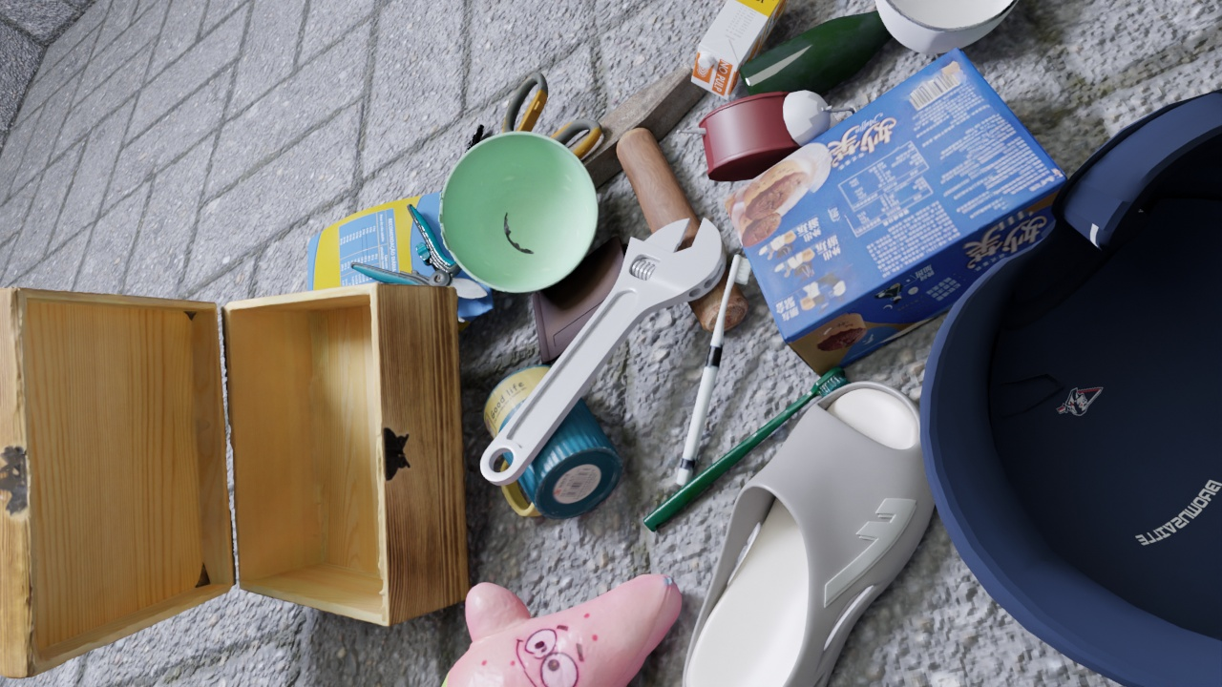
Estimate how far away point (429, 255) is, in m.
0.85
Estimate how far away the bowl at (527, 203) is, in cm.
84.3
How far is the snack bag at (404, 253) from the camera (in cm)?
92.0
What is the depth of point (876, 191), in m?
0.61
